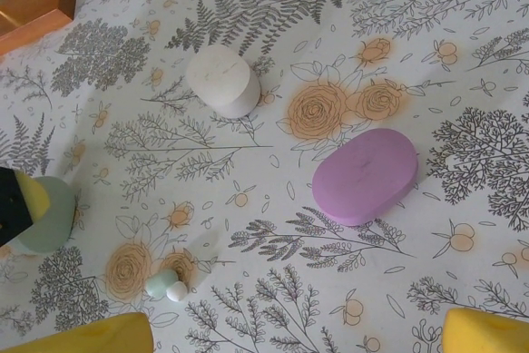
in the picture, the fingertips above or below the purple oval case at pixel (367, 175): Below.
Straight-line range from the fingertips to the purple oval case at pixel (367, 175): 109 millimeters.
